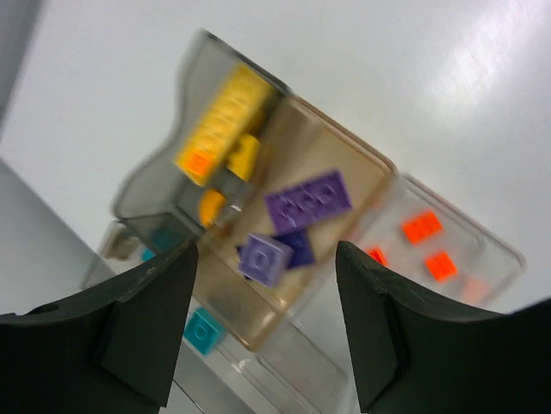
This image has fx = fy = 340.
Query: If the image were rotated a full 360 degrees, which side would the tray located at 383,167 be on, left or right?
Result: right
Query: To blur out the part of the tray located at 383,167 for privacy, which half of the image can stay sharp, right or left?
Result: left
